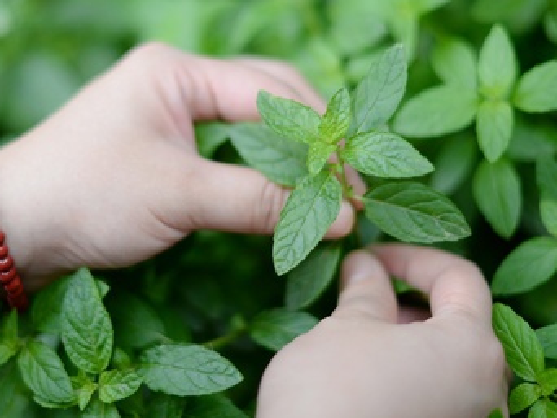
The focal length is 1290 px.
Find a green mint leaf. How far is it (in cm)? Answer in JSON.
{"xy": [414, 213], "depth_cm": 48.1}
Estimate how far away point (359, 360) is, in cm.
43.1
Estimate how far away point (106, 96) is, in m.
0.522
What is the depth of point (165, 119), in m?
0.523
